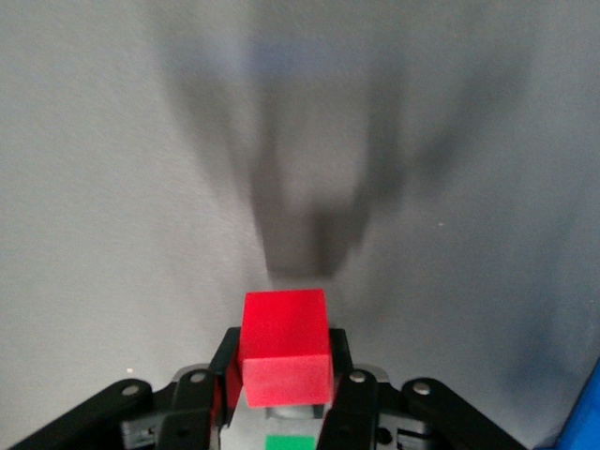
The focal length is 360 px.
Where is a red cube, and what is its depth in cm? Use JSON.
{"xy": [284, 356], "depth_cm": 12.8}
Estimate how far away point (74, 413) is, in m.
0.099
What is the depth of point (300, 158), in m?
0.155
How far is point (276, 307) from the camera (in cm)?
14.7
